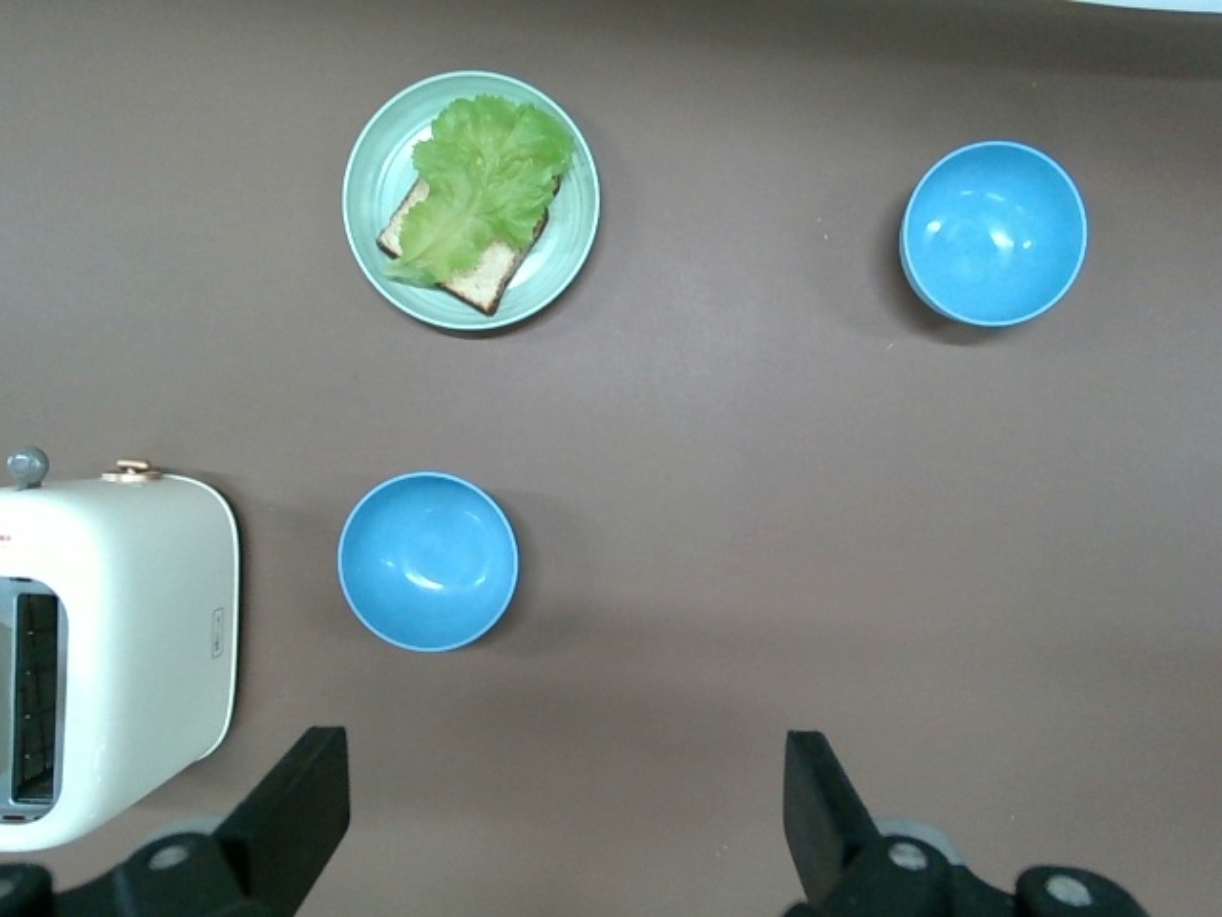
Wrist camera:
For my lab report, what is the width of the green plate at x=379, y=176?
~199 mm

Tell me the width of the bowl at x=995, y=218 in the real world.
~134 mm

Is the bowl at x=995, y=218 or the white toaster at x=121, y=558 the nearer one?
the white toaster

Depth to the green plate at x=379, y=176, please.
~583 mm

